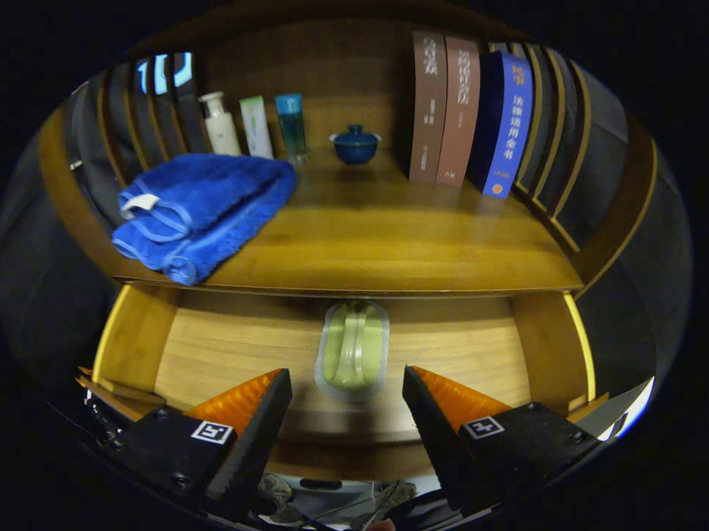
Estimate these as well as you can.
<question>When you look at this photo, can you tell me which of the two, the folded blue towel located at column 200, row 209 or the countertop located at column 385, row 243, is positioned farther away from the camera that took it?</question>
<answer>That's the countertop.</answer>
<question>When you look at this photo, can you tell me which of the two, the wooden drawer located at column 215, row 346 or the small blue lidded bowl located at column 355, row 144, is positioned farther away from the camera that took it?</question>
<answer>That's the small blue lidded bowl.</answer>
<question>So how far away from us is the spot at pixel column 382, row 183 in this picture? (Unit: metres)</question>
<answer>Estimated at 0.297 metres.</answer>
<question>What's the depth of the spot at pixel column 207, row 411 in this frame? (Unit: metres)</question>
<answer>About 0.073 metres from the camera.</answer>
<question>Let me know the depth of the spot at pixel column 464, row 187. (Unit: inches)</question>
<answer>It's roughly 11.6 inches from the lens.</answer>
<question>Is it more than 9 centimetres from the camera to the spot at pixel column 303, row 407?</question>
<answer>yes</answer>
